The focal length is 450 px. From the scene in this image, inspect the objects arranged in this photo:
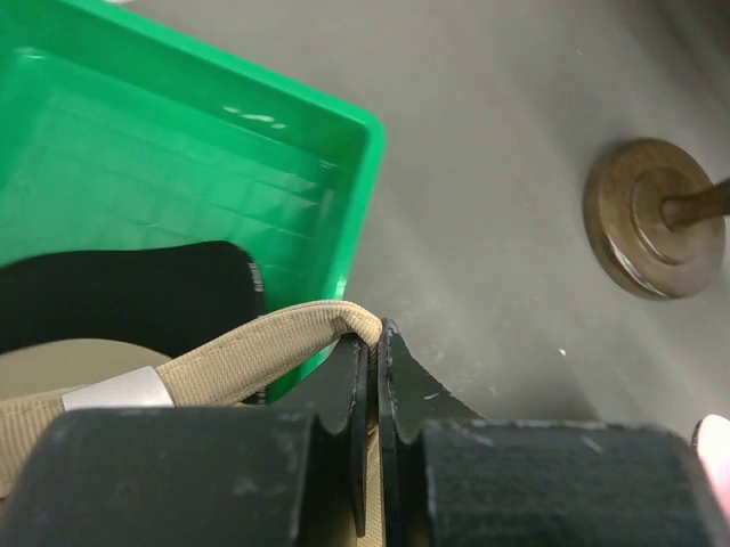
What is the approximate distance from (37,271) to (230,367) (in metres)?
0.208

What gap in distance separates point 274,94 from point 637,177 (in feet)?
1.072

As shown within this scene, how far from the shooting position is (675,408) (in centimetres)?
40.3

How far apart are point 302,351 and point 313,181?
21.9cm

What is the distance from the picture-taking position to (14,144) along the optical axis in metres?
0.270

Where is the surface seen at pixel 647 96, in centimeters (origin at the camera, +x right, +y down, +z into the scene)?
(28.4, -18.3, 45.2)

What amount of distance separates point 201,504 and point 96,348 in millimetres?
262

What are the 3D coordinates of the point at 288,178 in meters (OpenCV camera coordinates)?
(-0.059, -0.069, 0.319)

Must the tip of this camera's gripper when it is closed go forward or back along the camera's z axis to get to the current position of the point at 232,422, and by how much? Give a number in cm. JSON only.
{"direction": "back", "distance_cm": 11.5}

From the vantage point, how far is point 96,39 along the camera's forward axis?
0.858ft

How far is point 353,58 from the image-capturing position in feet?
1.161

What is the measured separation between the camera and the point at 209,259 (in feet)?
0.940

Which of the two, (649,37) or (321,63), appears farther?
(649,37)

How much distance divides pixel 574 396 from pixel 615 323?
0.080 metres

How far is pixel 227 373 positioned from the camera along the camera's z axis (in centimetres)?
12.1

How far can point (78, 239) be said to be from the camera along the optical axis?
0.273 metres

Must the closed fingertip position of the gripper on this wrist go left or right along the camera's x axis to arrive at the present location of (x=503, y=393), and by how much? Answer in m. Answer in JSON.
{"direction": "right", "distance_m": 0.104}

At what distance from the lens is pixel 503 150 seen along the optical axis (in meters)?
0.386

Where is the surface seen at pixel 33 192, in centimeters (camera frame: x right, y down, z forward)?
(-20.6, -5.0, 26.9)

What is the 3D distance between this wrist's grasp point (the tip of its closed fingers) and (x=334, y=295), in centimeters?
10.9

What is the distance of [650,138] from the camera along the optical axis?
41.7 centimetres

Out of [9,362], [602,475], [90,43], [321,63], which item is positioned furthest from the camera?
[321,63]

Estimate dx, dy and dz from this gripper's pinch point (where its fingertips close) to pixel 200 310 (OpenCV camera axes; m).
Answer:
(-0.107, 0.003, 0.128)

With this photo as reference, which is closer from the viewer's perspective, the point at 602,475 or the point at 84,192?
the point at 602,475

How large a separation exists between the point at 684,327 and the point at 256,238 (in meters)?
0.404

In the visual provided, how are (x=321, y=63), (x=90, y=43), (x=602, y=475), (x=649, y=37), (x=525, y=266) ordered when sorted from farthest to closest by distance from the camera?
1. (x=649, y=37)
2. (x=525, y=266)
3. (x=321, y=63)
4. (x=90, y=43)
5. (x=602, y=475)

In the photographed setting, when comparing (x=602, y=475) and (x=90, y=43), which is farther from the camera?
(x=90, y=43)
